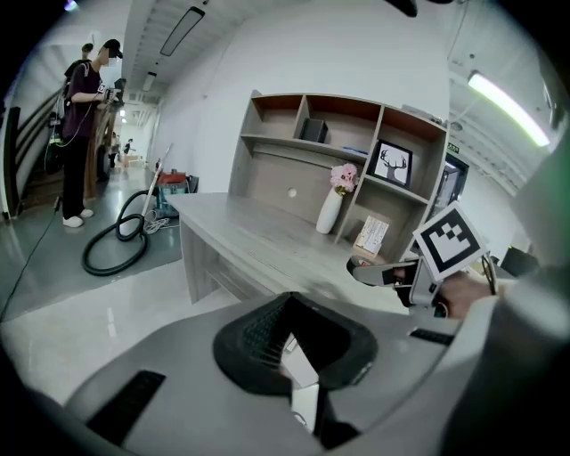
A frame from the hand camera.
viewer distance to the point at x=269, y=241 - 37.8 centimetres
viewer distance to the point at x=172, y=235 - 87.3 centimetres
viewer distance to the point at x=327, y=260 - 37.2 centimetres
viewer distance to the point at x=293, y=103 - 51.2 centimetres
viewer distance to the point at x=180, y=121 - 130.4 centimetres
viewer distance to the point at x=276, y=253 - 33.7 centimetres
